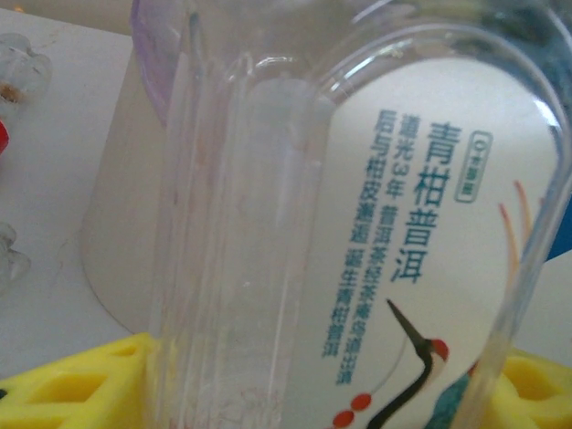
Camera-to-spot at 521,389 range? No need to be exact.
=> 3 inches
So how far away from us is the spot at 556,338 in this picture? No need to be exact.
=> 24 inches
Checking: how far is the spot at 143,171 from my camera right now? No need to be exact.
=> 8 inches
Depth-wise, which is further back, the spot at 534,379 or the spot at 153,51?
=> The spot at 153,51
what depth is the spot at 379,294 at
No need to be exact.
=> 2 inches
